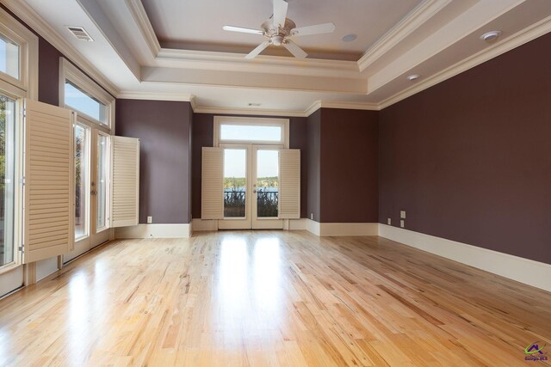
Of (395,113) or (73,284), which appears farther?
(395,113)

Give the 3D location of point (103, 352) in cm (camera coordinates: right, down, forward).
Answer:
(-104, 103, 184)

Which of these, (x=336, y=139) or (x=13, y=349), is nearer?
(x=13, y=349)

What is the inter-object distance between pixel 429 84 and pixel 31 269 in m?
5.82

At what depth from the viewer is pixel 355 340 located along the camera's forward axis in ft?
6.65

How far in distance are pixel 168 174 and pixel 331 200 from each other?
128 inches

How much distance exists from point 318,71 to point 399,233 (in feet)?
10.8

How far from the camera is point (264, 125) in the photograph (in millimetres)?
7016

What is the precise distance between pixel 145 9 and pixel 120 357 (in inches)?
149

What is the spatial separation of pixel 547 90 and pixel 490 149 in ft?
2.84

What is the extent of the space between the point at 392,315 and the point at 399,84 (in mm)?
3961

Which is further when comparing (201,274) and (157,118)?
(157,118)

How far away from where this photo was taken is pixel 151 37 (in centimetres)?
418

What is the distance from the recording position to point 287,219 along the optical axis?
7031 mm

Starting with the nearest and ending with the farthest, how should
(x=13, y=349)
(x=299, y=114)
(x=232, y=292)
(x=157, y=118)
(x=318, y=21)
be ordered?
(x=13, y=349) < (x=232, y=292) < (x=318, y=21) < (x=157, y=118) < (x=299, y=114)

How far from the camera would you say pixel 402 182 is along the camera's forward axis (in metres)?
5.59

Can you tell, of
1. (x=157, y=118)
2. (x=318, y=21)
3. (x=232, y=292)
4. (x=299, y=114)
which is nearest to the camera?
(x=232, y=292)

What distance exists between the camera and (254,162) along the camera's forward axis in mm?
6965

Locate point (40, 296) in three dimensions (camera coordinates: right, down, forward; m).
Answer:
(-2.14, 1.03, 2.77)

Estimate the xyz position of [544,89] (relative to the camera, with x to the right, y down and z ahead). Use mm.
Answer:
(2791, -974, 3156)

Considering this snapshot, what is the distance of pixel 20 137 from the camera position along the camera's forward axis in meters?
2.94

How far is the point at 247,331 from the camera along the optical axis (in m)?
2.14

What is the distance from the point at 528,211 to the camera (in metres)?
3.30
